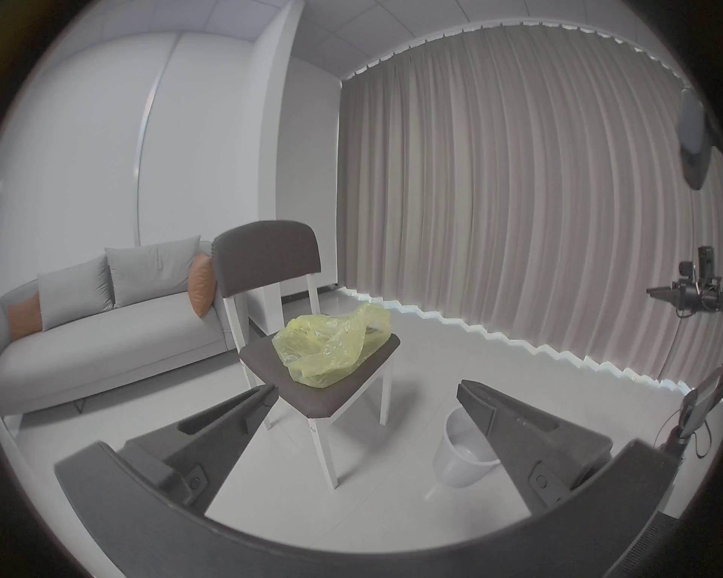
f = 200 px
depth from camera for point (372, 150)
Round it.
around 182 cm
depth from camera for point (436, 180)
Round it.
around 145 cm
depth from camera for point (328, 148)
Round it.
around 201 cm
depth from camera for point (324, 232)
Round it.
around 224 cm
